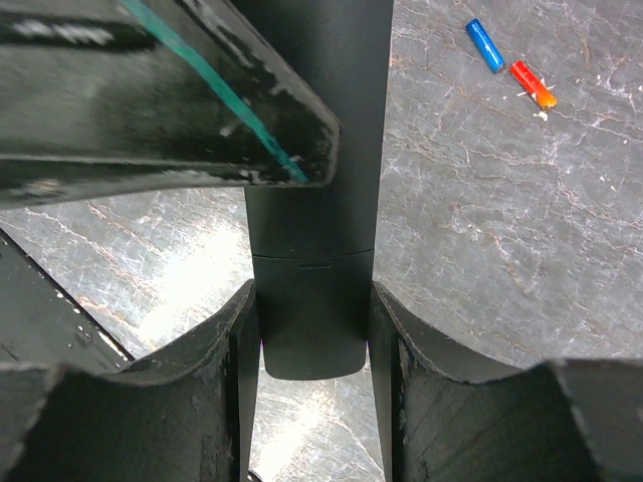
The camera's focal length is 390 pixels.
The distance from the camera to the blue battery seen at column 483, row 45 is twenty-nine centimetres.
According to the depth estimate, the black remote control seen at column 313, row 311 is thirteen centimetres from the camera.
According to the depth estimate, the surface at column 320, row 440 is twenty-nine centimetres from the camera.
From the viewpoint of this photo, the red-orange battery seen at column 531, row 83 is twenty-nine centimetres away.
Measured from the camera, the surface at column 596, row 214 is twenty-nine centimetres away.
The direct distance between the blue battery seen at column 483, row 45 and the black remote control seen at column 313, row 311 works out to twenty-seven centimetres.
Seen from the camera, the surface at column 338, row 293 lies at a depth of thirteen centimetres.
